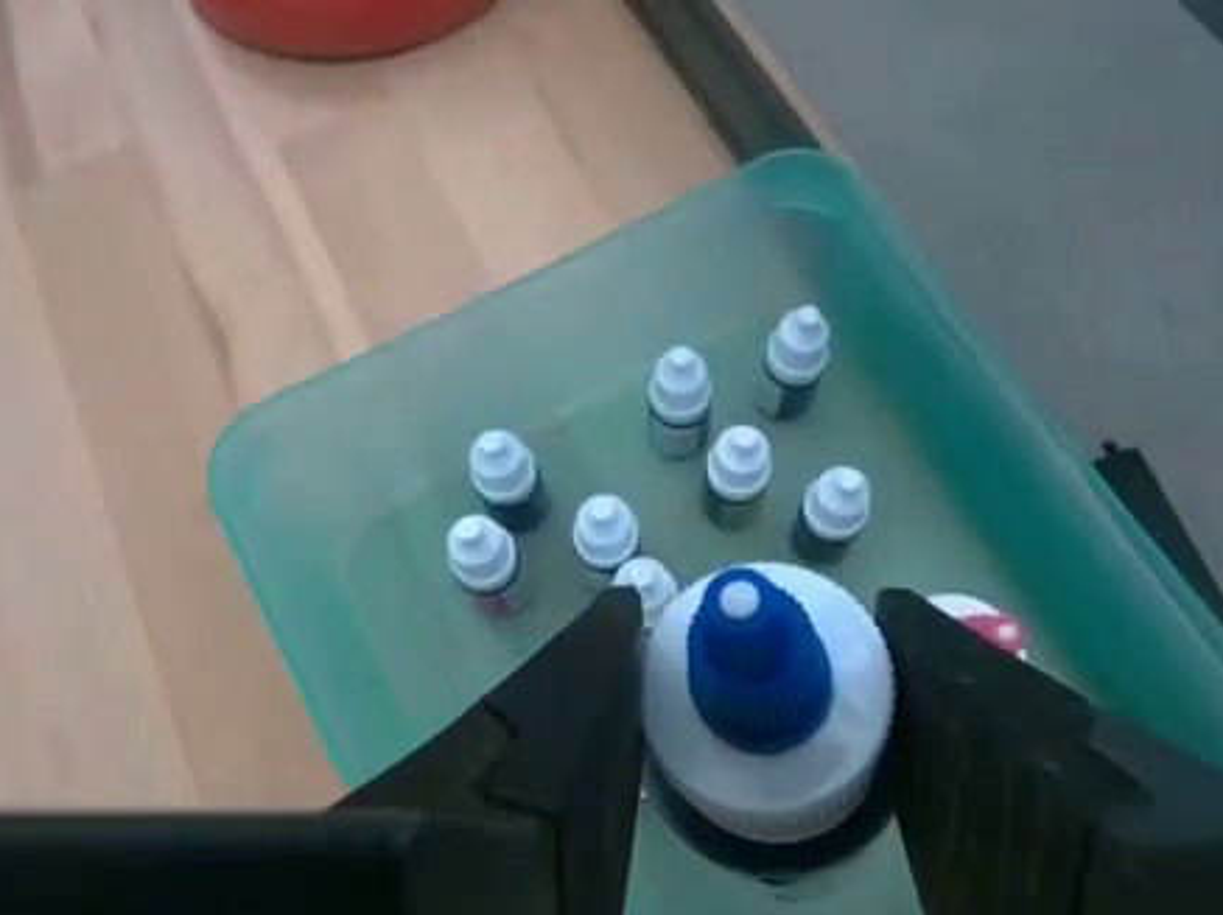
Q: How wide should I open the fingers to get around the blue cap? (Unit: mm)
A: 13 millimetres
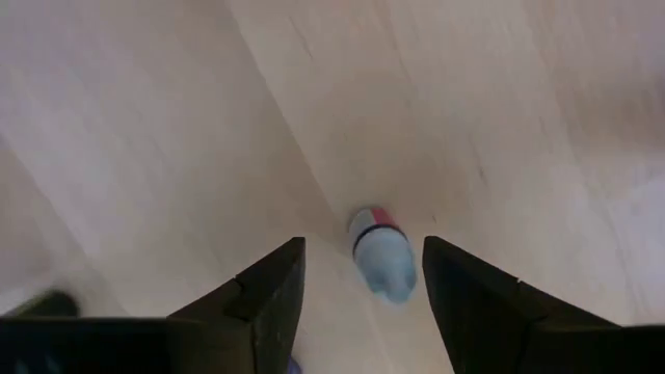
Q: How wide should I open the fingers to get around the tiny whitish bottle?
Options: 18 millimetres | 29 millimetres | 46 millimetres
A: 18 millimetres
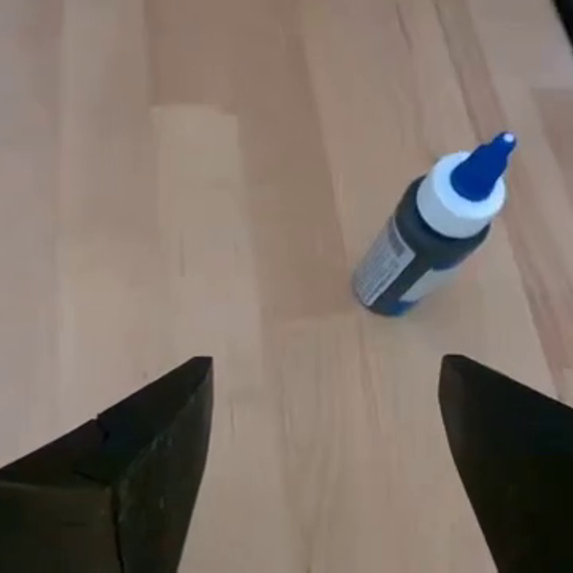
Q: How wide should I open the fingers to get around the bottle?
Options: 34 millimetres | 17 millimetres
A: 34 millimetres
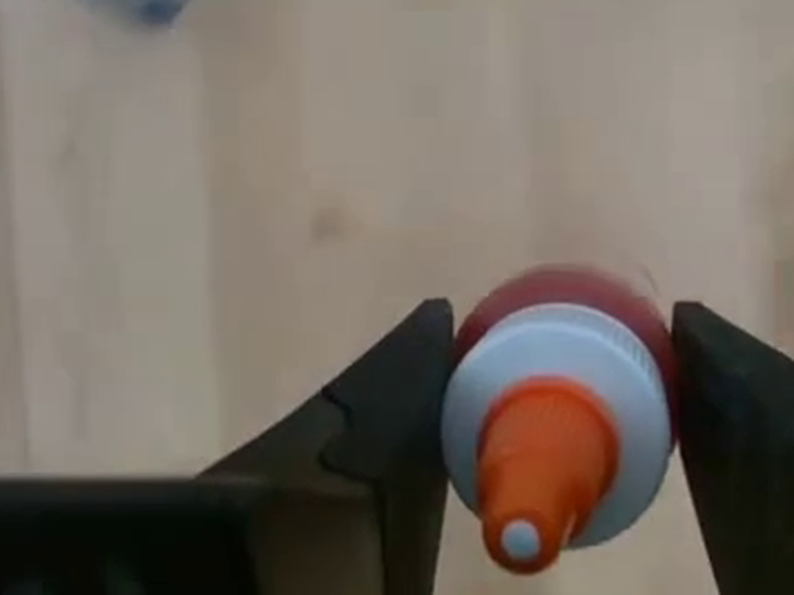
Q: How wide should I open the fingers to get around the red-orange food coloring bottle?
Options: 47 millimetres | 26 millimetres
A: 26 millimetres
